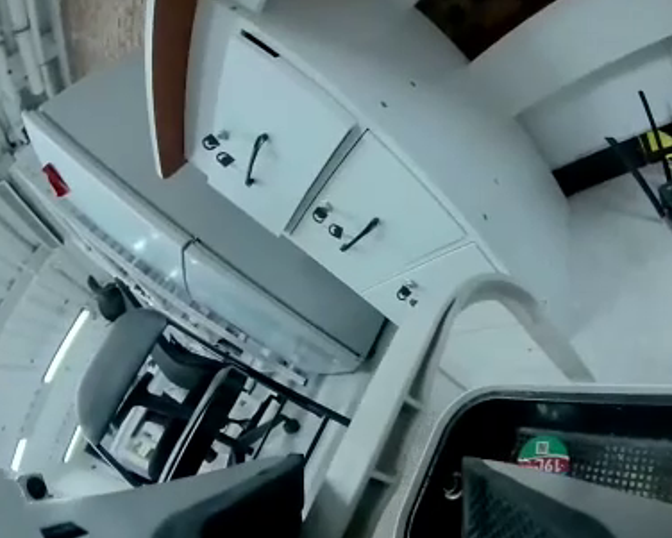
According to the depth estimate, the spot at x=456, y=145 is 36.9 centimeters from the camera.
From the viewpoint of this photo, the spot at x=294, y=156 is 37.7 centimeters away.
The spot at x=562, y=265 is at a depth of 45.2 centimeters.
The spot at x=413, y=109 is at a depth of 34.4 centimeters.
